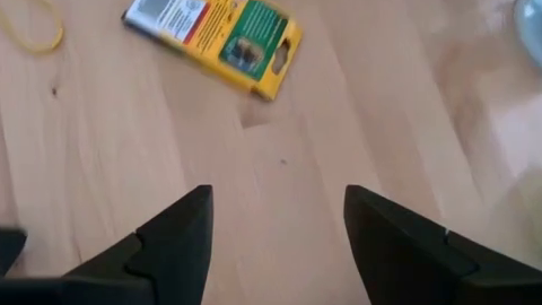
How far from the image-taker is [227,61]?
248 millimetres

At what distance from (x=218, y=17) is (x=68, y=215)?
160mm

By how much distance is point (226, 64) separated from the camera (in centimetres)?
24.7

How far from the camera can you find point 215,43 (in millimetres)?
247

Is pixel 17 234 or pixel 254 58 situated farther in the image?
pixel 254 58

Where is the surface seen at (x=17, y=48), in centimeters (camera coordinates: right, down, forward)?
(-15.3, -6.3, 20.9)

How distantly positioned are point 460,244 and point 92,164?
198 millimetres

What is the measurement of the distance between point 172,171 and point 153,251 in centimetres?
16.8

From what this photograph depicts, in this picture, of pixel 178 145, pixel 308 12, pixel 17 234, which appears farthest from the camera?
pixel 308 12

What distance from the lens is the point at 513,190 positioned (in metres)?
0.332

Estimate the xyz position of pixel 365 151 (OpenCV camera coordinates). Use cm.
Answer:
(7.1, -0.1, 28.4)

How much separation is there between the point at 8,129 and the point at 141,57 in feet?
0.293

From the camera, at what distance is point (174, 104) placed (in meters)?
0.238

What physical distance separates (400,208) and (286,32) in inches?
8.23

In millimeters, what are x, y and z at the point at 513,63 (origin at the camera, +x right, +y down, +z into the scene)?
(239, -88, 373)

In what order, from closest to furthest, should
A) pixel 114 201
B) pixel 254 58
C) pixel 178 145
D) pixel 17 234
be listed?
pixel 17 234, pixel 114 201, pixel 178 145, pixel 254 58

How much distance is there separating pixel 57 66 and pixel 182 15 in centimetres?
8.6

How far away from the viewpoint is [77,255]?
0.198 meters

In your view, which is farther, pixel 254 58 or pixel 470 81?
pixel 470 81

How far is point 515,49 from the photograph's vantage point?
14.96 inches

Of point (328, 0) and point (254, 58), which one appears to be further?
point (328, 0)

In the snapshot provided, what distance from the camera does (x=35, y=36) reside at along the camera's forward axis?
21.4cm

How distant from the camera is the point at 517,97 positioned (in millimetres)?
364
